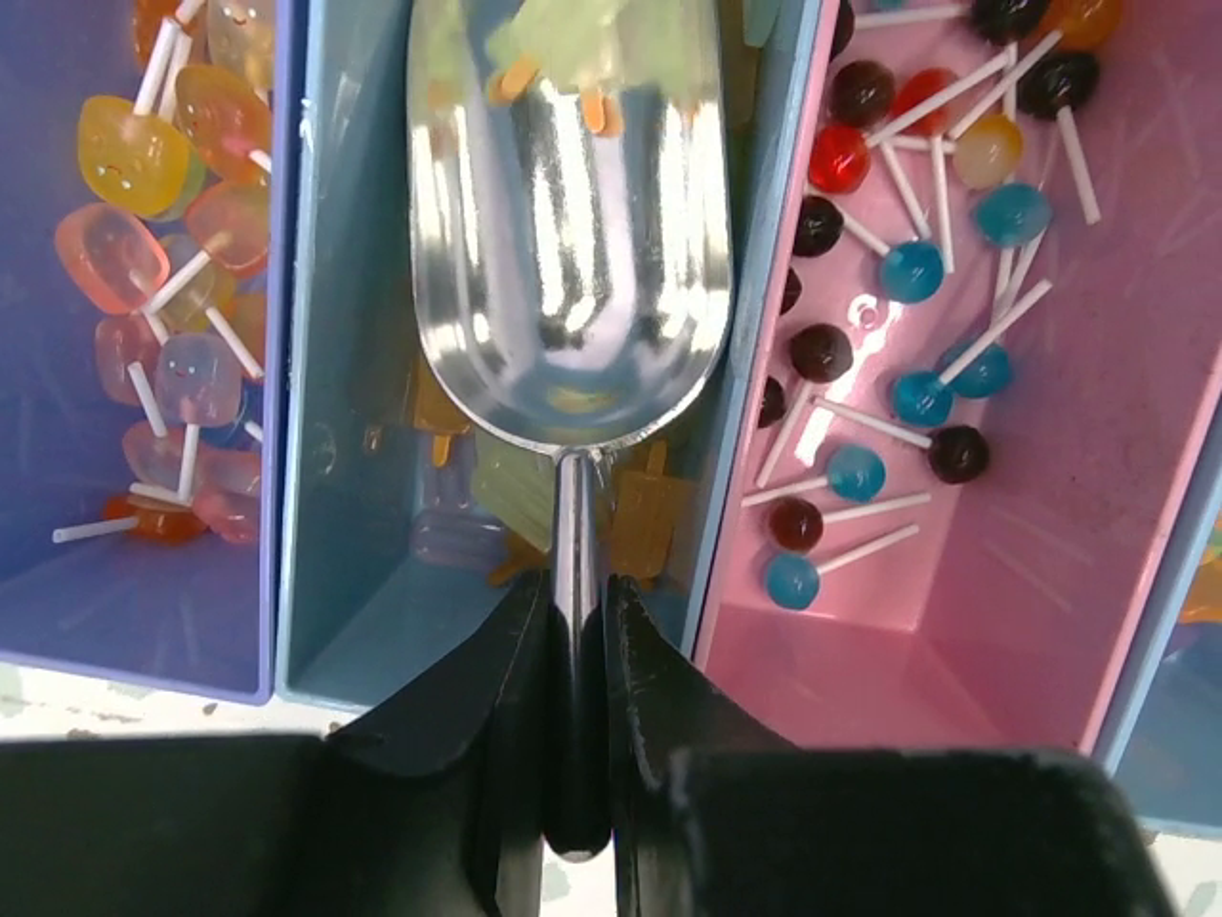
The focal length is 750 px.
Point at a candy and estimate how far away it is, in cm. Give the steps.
Location: (911, 268)
Edges: (880, 280), (941, 265)
Size in the image = √((941 − 880)² + (280 − 265)²) = 63 px
Actual size ≈ 1.4 cm
Depth = focal length × actual size ÷ size in the image = 750 × 1.4 ÷ 63 = 16.7 cm
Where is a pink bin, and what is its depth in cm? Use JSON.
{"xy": [1070, 497], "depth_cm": 14.8}
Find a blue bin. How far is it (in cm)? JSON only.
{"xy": [354, 480], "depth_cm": 14.6}
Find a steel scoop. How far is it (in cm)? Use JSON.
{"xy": [575, 230], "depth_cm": 13.3}
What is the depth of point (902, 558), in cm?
19.1
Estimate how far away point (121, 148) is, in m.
0.153
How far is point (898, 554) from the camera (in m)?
0.191
